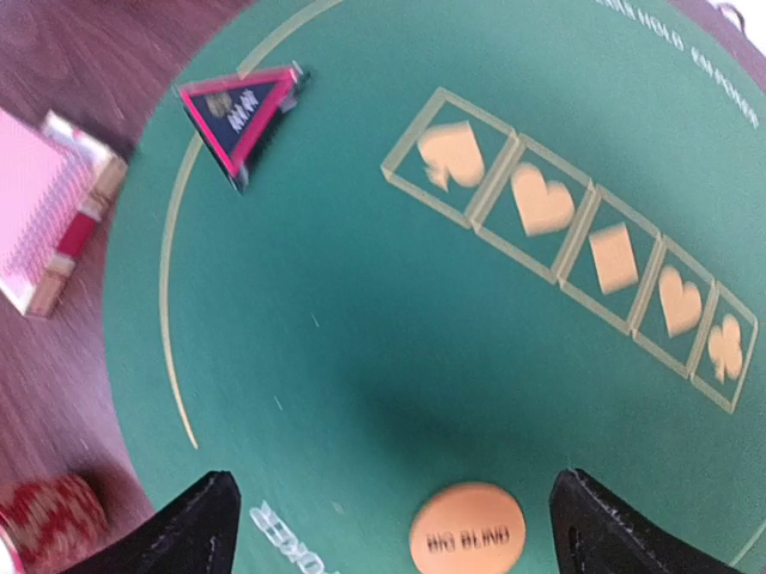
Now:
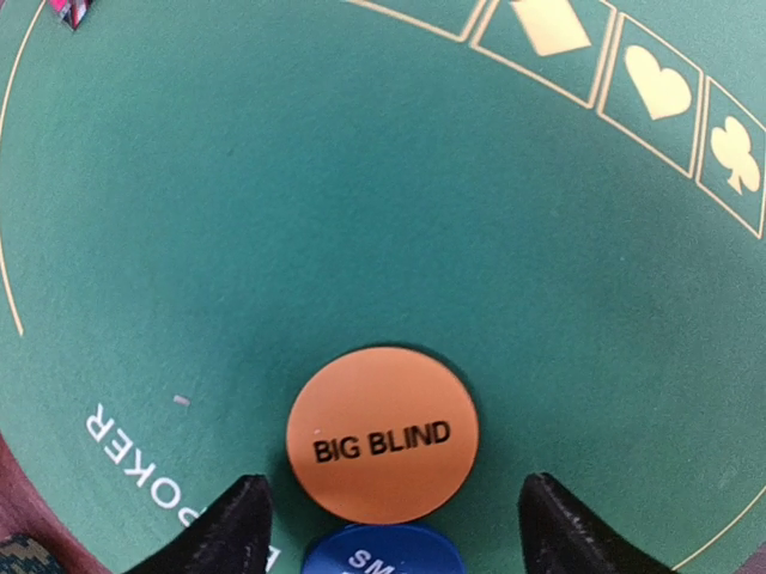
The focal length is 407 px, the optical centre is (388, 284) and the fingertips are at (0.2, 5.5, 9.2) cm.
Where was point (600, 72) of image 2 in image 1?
[640, 300]
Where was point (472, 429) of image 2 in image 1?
[522, 535]
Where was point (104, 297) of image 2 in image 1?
[283, 433]
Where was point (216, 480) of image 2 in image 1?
[355, 560]
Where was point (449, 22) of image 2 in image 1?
[549, 261]
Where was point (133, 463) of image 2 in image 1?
[291, 547]
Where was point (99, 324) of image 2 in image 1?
[277, 450]
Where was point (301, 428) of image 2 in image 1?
[419, 530]
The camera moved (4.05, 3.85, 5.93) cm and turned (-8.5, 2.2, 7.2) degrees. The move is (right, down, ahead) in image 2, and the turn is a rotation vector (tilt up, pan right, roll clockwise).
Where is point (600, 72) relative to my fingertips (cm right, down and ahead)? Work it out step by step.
Same point in image 1: (640, 300)
Lens distortion: too large to triangulate
Depth by eye ≈ 11.0 cm
Right of the camera ≈ 7.0 cm
Down from the camera ≈ -7.1 cm
From the fingertips = (right, down, depth) - fingertips = (7.0, -7.1, 11.0) - (0.2, 5.5, 9.2) = (6.8, -12.6, 1.8) cm
Between the fingers? no
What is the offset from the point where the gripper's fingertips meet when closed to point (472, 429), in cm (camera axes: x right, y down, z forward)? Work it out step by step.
Same point in image 1: (522, 535)
Lens distortion: too large to triangulate
Depth by eye ≈ 10.0 cm
Right of the camera ≈ 2.2 cm
Down from the camera ≈ 3.8 cm
From the fingertips = (right, down, depth) - fingertips = (2.2, 3.8, 10.0) - (0.2, 5.5, 9.2) = (2.0, -1.7, 0.8) cm
Between the fingers? maybe
